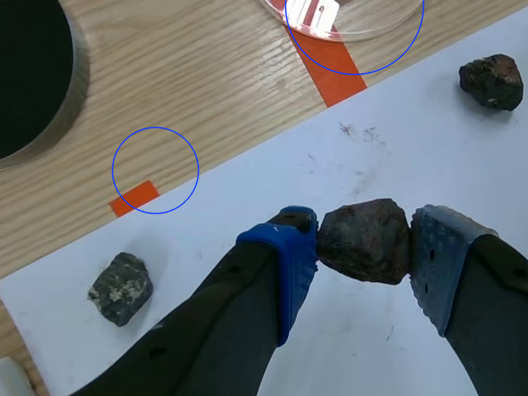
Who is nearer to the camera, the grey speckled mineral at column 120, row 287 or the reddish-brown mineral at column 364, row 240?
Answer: reddish-brown mineral
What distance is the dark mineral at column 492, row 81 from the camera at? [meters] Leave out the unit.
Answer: 0.173
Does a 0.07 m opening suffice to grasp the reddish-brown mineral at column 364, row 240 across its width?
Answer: Yep.
